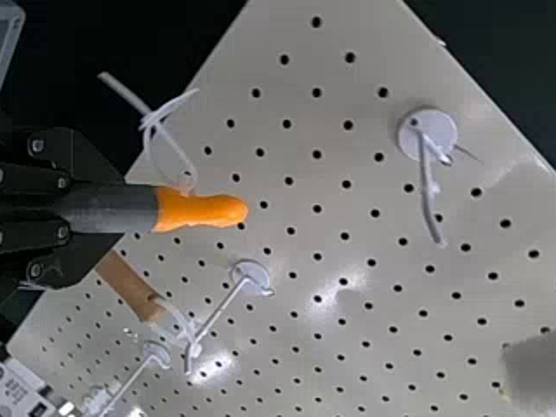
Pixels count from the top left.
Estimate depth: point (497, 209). Roughly 23.9 centimetres.
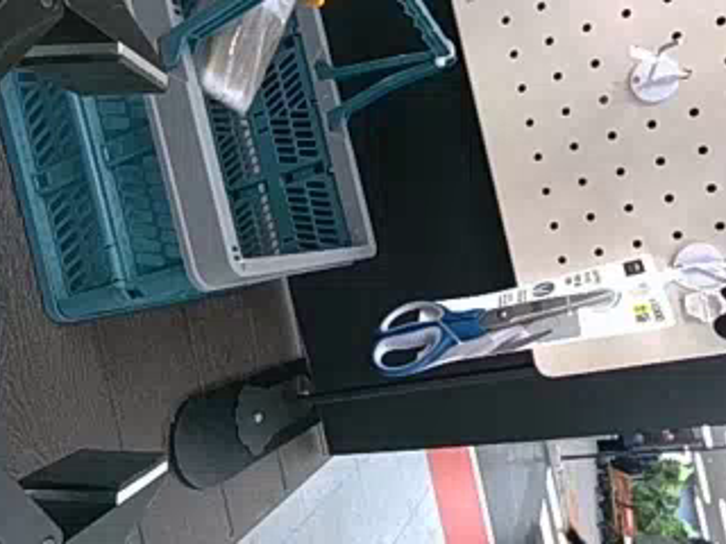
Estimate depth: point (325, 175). Roughly 45.2 centimetres.
